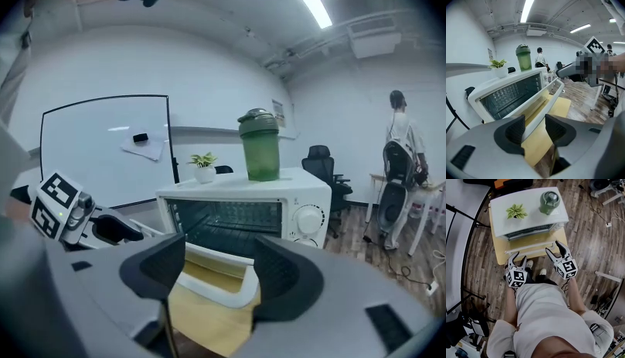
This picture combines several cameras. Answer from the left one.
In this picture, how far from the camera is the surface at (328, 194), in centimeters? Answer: It's about 14.3 centimeters away.
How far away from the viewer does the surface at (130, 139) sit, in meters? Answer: Depth: 0.728 meters.
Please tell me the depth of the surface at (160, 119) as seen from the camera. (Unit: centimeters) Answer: It's about 83.8 centimeters away.
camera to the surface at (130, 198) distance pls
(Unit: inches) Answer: Roughly 29.8 inches from the viewpoint.
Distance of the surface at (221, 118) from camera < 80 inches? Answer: yes
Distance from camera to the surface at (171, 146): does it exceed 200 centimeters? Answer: no
